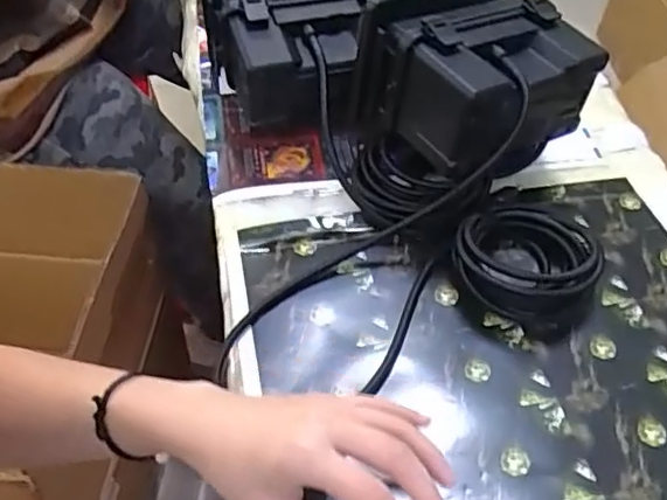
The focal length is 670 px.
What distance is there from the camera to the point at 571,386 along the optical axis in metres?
0.476

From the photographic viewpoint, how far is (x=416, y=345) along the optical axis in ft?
1.645

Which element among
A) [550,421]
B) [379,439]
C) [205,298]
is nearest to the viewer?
[379,439]

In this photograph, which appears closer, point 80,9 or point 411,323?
point 411,323

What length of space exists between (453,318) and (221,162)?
0.269m

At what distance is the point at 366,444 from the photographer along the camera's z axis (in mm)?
355

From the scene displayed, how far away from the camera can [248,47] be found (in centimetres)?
59.0

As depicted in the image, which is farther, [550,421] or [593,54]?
[593,54]

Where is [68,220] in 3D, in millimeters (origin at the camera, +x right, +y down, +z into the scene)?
(-386, -43, 987)

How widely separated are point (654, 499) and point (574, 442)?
5.9cm

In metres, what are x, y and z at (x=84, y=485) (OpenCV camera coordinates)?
(-0.306, 0.290, 0.835)

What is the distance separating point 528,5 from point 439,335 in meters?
0.295

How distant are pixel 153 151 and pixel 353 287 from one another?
51.1 cm

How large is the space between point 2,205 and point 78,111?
199 mm

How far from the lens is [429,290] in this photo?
53.2 cm

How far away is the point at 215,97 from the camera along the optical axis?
67.3cm

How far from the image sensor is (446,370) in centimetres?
48.4

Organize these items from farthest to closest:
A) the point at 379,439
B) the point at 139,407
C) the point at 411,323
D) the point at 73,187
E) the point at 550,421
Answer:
the point at 73,187 > the point at 411,323 > the point at 550,421 > the point at 139,407 > the point at 379,439

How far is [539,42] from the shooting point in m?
0.549

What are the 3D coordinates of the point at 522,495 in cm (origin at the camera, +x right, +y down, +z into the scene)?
(12.2, 15.8, 42.5)

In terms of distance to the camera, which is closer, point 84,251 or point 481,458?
point 481,458

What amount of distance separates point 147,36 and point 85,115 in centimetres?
26.9

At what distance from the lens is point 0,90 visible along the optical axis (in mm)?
912
